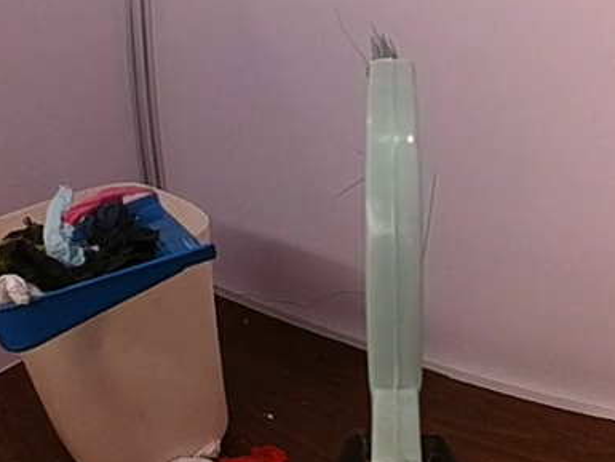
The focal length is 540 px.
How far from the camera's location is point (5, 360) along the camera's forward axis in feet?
2.319

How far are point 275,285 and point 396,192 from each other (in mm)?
765

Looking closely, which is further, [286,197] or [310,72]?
[286,197]

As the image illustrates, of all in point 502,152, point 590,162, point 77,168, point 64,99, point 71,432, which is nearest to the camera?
point 71,432

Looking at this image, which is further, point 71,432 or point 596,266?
point 596,266

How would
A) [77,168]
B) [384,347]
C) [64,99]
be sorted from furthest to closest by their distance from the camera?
[77,168]
[64,99]
[384,347]

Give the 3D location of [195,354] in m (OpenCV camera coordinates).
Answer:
(-0.109, 0.119, 0.509)

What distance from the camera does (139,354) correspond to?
1.496 feet

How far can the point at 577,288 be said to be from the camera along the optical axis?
0.561 metres

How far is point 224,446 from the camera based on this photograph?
0.586 m

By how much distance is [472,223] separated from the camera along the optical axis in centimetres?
61.4

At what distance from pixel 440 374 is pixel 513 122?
34.1 centimetres

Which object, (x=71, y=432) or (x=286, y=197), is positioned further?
(x=286, y=197)

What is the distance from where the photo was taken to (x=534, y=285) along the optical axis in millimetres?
592

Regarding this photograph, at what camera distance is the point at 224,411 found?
58.3 cm

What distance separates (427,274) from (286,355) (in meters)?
0.226

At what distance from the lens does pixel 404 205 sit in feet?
0.296

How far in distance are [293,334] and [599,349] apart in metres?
0.426

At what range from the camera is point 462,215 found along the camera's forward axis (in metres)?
0.618

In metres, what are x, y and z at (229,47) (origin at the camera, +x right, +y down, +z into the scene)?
(-0.117, -0.261, 0.747)

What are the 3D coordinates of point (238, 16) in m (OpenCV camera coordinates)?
(-0.102, -0.297, 0.718)

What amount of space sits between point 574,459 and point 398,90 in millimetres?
566

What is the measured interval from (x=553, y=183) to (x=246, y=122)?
1.433ft
